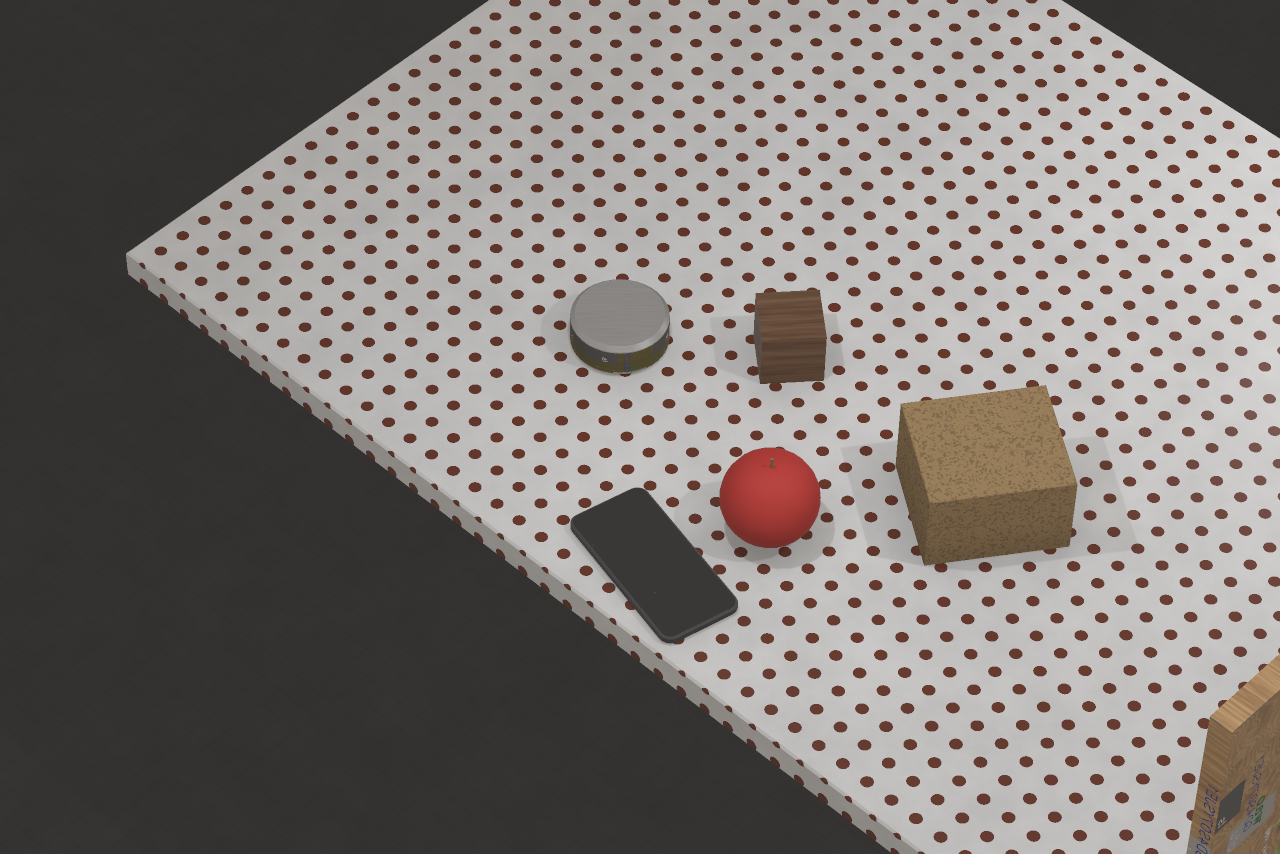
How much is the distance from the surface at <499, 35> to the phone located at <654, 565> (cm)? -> 64 cm
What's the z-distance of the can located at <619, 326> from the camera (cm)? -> 394 cm
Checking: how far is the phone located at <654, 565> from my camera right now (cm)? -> 381 cm
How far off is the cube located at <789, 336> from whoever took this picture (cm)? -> 391 cm
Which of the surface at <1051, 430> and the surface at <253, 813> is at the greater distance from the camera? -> The surface at <253, 813>
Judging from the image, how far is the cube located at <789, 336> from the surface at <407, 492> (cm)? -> 103 cm
